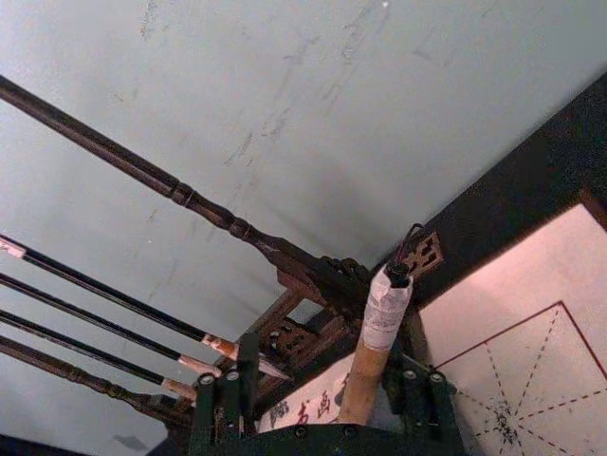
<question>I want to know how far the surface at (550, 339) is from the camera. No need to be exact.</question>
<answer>about 20 centimetres</answer>
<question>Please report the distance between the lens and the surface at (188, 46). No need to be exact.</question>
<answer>about 28 centimetres</answer>
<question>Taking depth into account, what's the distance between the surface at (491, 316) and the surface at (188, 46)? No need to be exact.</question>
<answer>about 29 centimetres</answer>
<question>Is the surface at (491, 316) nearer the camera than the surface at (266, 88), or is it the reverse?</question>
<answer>the surface at (491, 316)</answer>
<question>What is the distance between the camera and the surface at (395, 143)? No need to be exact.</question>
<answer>about 32 centimetres</answer>
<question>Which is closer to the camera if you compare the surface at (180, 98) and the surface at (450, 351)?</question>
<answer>the surface at (450, 351)</answer>
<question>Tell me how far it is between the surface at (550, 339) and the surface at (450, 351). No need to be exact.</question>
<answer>about 7 centimetres</answer>
